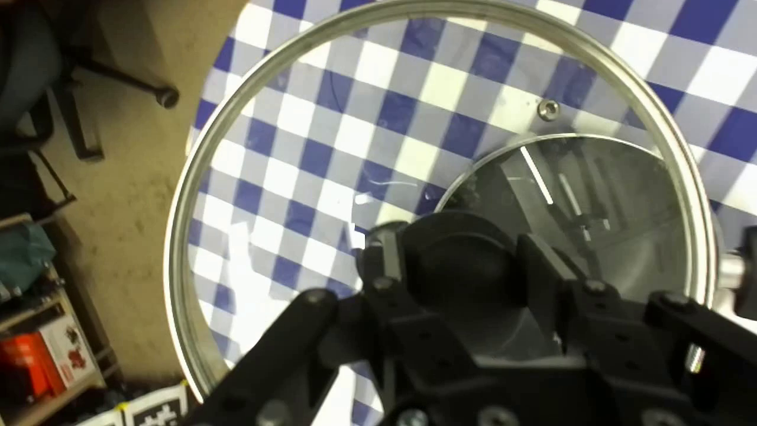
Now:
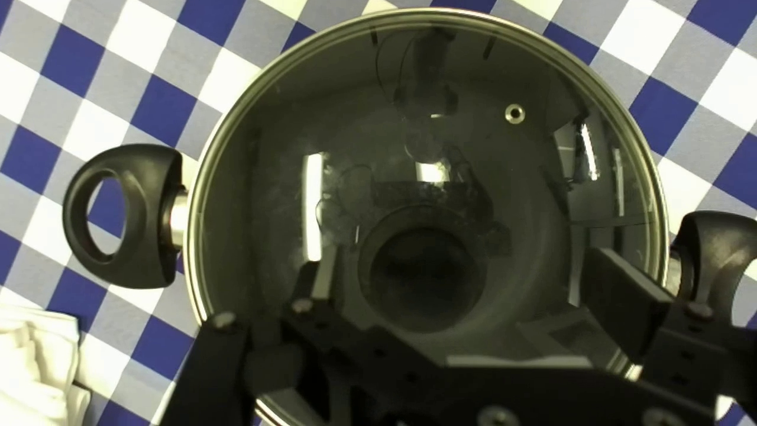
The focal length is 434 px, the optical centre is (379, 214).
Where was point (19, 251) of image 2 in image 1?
[302, 267]
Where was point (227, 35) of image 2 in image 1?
[406, 124]
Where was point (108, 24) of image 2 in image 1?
[333, 130]
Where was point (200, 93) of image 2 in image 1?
[394, 163]
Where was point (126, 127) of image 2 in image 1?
[352, 189]
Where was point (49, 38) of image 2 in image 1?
[300, 143]
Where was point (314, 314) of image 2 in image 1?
on the gripper
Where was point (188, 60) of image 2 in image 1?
[384, 144]
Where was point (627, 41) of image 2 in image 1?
[701, 82]
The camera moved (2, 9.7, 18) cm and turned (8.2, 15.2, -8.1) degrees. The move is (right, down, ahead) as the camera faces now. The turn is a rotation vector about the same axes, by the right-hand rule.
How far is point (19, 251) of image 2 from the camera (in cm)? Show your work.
Match in image 1: (302, 267)
Lens distortion: small
Corrected for the turn = (302, 267) rotated by (-8.2, -15.2, 8.1) degrees = (158, 318)
Shift in x = 158 - 19 = 139 px
Pixels from centre = 158 - 379 = -221 px
Depth = (focal length · move right - pixels from centre · move ahead) / shift = (434 · 2 - (-221) · 18) / 139 = (868 - (-3978)) / 139 = 4846 / 139 = 34.9 cm
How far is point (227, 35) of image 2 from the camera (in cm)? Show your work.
Match in image 1: (406, 124)
Lens distortion: small
Corrected for the turn = (406, 124) rotated by (-8.2, -15.2, 8.1) degrees = (299, 183)
Shift in y = 183 - 35 = 148 px
Pixels from centre = 183 - 214 = -31 px
Depth = (focal length · move down - pixels from centre · move ahead) / shift = (434 · 9.7 - (-31) · 18) / 148 = (4209.8 - (-558)) / 148 = 4767.8 / 148 = 32.2 cm
